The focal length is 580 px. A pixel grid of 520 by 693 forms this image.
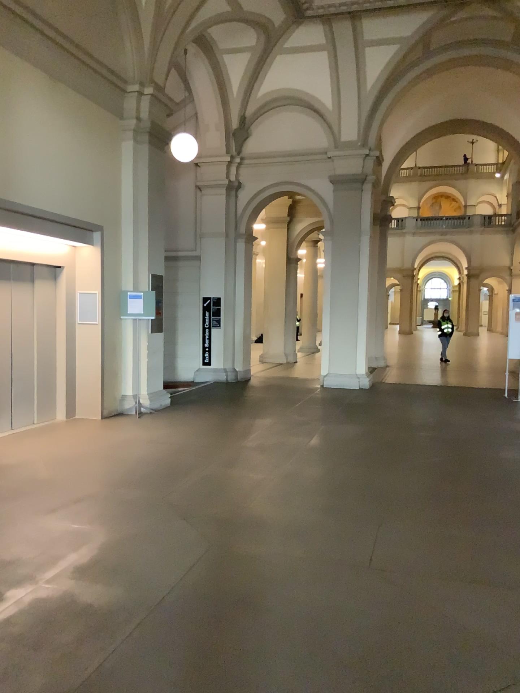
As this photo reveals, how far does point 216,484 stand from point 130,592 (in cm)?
184

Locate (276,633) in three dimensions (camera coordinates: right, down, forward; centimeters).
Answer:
(8, 142, 277)

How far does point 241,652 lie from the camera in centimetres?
262

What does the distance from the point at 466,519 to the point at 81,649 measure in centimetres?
287

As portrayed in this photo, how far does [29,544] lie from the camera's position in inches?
145

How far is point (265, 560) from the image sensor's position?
11.6ft

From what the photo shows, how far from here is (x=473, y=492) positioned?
15.8 ft

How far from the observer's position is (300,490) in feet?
15.9

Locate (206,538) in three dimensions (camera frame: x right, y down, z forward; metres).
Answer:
(-0.35, 1.34, 3.84)

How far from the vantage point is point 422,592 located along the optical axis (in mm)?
3186

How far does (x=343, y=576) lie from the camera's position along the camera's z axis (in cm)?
335

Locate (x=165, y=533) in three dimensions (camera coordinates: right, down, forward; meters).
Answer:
(-0.64, 1.32, 3.92)

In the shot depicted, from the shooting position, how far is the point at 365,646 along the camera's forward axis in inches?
105

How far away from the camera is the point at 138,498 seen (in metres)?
4.55
